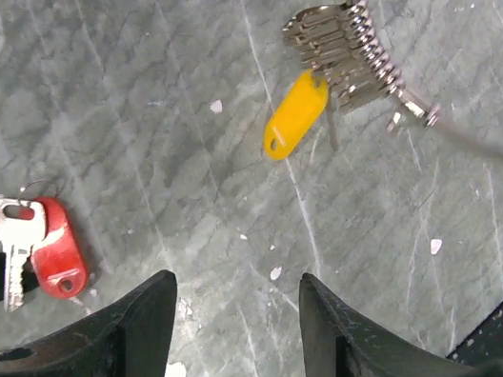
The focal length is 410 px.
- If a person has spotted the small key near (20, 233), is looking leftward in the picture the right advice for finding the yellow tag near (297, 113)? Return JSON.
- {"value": "no"}
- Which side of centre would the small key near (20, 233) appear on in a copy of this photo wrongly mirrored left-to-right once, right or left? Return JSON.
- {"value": "right"}
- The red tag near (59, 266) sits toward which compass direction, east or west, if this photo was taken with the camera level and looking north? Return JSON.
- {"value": "west"}
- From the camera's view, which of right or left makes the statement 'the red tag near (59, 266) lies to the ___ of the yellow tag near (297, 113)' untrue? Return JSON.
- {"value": "right"}
